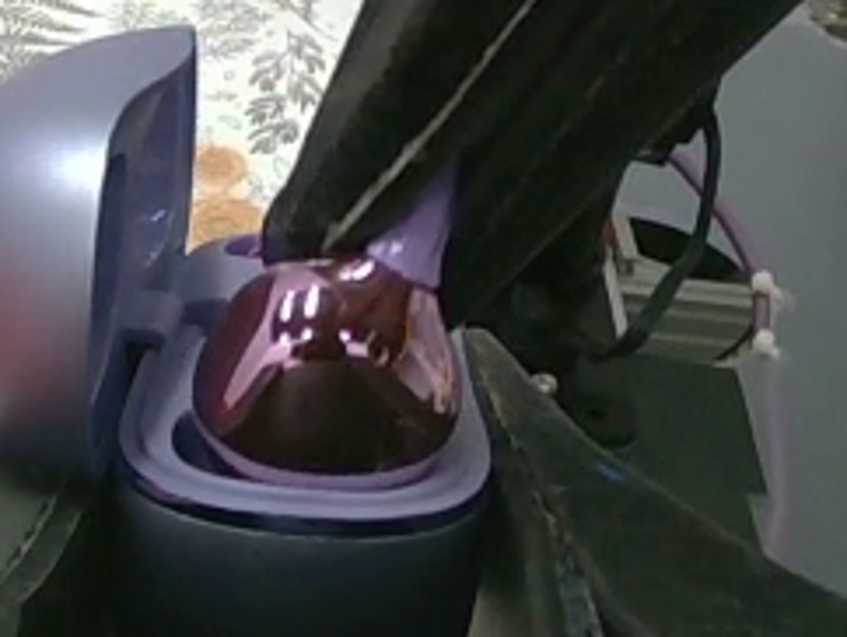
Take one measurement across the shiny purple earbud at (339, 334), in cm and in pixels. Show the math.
Actual size ≈ 1.7 cm
Edges: (209, 339), (447, 331)
Size in the image = √((447 − 209)² + (339 − 331)²) = 238 px
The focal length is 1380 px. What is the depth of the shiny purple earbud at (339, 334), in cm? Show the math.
Depth = focal length × actual size ÷ size in the image = 1380 × 1.7 ÷ 238 = 9.9 cm
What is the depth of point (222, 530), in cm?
8.8
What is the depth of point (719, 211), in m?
0.61
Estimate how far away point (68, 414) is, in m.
0.09
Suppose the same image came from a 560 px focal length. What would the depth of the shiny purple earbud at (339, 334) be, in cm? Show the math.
Depth = focal length × actual size ÷ size in the image = 560 × 1.7 ÷ 238 = 4.0 cm
